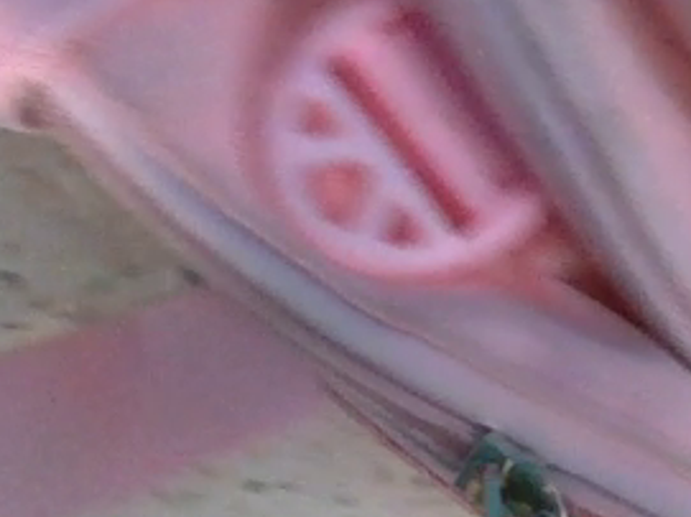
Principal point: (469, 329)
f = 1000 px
where is the pink buckle relative to the camera? answer as x, y, z in centimetres, using x right, y down, z forward. Answer: (-0.9, -1.8, 11.1)
